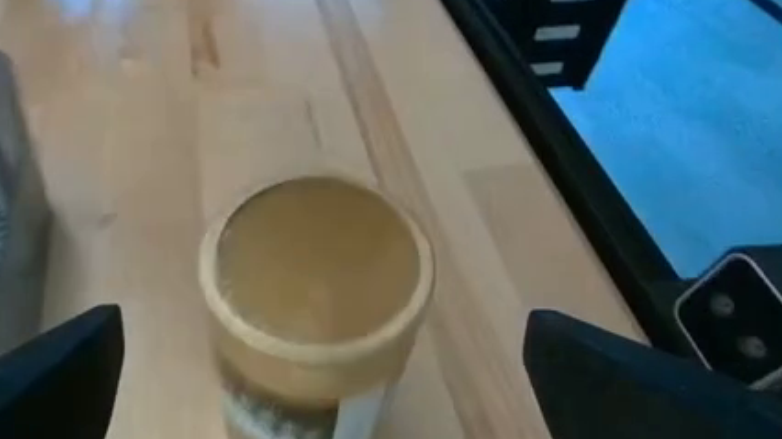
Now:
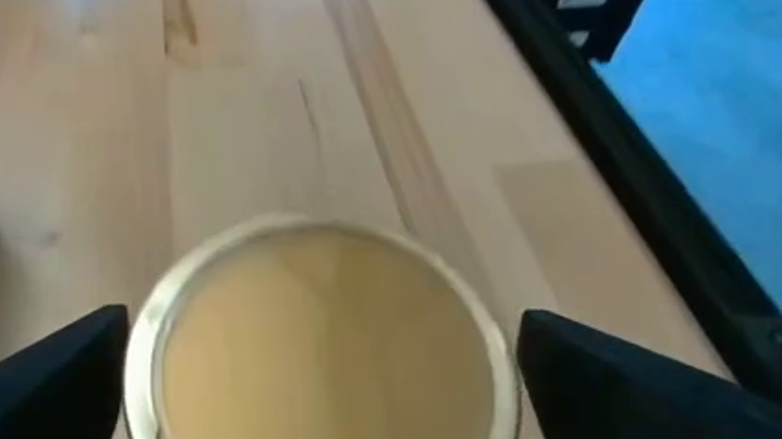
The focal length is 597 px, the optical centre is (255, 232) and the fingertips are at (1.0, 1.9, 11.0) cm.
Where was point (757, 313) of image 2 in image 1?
[661, 278]
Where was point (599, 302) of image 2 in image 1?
[543, 278]
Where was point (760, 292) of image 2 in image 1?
[666, 263]
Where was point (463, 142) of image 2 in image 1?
[439, 150]
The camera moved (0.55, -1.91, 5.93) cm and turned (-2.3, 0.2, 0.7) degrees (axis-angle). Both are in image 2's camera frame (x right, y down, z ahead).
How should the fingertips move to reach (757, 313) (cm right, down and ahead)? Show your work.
In image 1: (661, 278)
Lens distortion: small
Without the rotation = (661, 278) rotated by (2.3, -0.2, -0.7) degrees = (657, 249)
Shift in x = 657 - 757 = -100 px
Pixels from centre = 657 - 255 = 402 px
Depth = (focal length · move right - pixels from centre · move ahead) / shift = (597 · 0.55 - 402 · 5.93) / (-100) = (328.35 - 2383.86) / (-100) = -2055.51 / (-100) = 20.6 cm
Right of the camera ≈ 17.6 cm
Down from the camera ≈ 2.8 cm
Offset = (right, down, depth) - fingertips = (17.6, 2.8, 20.6) - (1.0, 1.9, 11.0) = (16.6, 0.9, 9.6) cm
Would the fingertips close on that exact spot? no
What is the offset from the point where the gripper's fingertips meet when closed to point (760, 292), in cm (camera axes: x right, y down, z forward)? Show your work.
In image 1: (666, 263)
Lens distortion: small
Without the rotation = (666, 263) rotated by (2.3, -0.2, -0.7) degrees = (663, 234)
Shift in x = 663 - 760 = -97 px
Pixels from centre = 663 - 255 = 408 px
Depth = (focal length · move right - pixels from centre · move ahead) / shift = (597 · 0.55 - 408 · 5.93) / (-97) = (328.35 - 2419.44) / (-97) = -2091.09 / (-97) = 21.6 cm
Right of the camera ≈ 18.6 cm
Down from the camera ≈ 2.2 cm
Offset = (right, down, depth) - fingertips = (18.6, 2.2, 21.6) - (1.0, 1.9, 11.0) = (17.6, 0.3, 10.6) cm
Would the fingertips close on that exact spot? no
